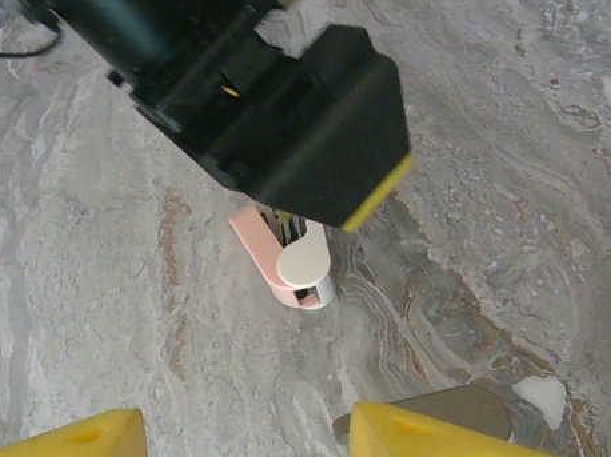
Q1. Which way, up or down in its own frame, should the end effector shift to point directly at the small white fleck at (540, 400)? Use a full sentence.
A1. In the gripper's frame, the vertical direction toward the small white fleck at (540, 400) is down.

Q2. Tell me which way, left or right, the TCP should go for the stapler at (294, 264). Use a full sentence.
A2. With respect to the fingers, the stapler at (294, 264) is located on the right.

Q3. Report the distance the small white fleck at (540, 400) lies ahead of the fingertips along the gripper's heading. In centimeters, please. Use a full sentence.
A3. Projected onto the approach axis, the distance from the fingertips to the small white fleck at (540, 400) comes to 9.6 cm.

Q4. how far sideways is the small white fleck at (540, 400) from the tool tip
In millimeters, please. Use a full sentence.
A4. The lateral offset of the small white fleck at (540, 400) from the gripper fingertips is 125 mm right.

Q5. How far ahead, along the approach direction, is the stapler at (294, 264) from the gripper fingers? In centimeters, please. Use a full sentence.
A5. For the fingertips to be even with the stapler at (294, 264), the arm must advance 15.0 cm.

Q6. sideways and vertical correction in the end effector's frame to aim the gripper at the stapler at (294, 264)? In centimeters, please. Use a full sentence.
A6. The sideways and vertical offset from the gripper's axis to the stapler at (294, 264) is 2.4 cm right and 4.8 cm down.

